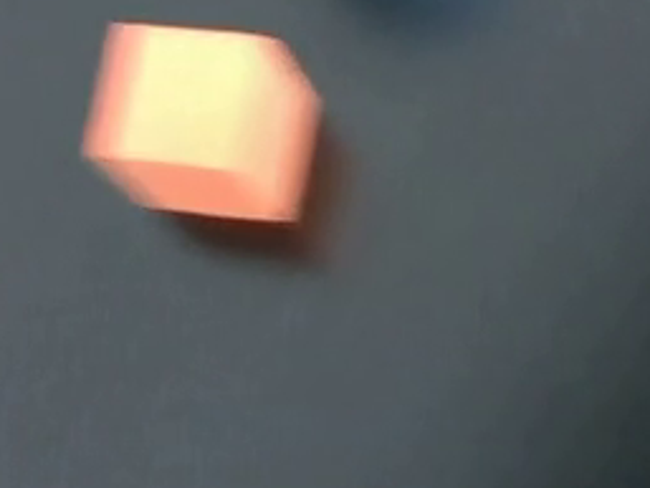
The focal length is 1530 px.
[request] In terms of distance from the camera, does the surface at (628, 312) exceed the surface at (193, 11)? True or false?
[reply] False
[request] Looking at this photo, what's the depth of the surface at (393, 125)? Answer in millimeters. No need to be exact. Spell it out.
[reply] Four hundred eight millimetres
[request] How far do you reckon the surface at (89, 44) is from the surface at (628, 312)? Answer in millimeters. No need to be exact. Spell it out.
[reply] One hundred seventy-eight millimetres
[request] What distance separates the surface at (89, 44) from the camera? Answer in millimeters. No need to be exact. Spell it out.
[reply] Four hundred forty-nine millimetres
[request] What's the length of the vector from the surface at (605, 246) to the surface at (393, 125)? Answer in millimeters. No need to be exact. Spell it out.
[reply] Sixty-seven millimetres
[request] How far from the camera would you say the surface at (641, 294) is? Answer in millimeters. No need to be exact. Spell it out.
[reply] Three hundred seventy-four millimetres
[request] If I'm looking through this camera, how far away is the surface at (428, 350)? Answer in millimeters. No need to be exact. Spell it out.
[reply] Three hundred eighty-five millimetres
